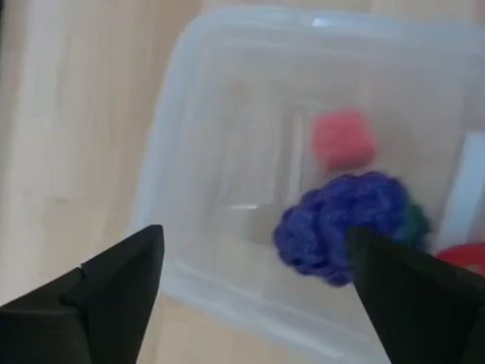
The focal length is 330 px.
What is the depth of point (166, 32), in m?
0.199
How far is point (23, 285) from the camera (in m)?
0.223
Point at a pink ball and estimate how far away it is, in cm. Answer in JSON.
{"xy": [344, 143], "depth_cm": 14.0}
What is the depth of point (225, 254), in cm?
18.2
